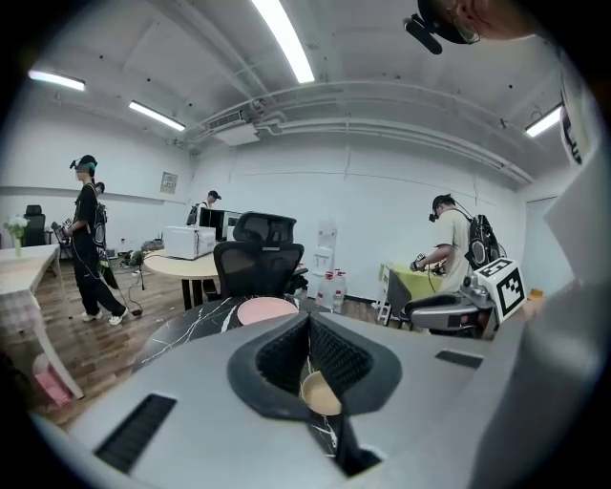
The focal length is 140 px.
**Would the black office chair at (257, 255) be more than 0.42 m from the camera in this shot?**
Yes

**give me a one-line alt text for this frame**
Fisheye view from a gripper in a white-walled room where several people wearing headgear are working around tables.

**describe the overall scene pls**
It's a wide fisheye shot of a bright indoor workspace with white walls, a wood-look floor and strip lights on the ceiling. Several people wearing caps or headgear are spread around the room, some with backpacks, near different tables. The gripper fills the foreground, with a dark marble-patterned surface and a black mesh chair just beyond it.

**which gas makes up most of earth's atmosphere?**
Nitrogen

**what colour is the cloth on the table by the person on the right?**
Yellow-green

**dist the black office chair at (257, 255) to the pale round table at (176, 267)? Tell me briefly.**
Approximately 0.65 m.

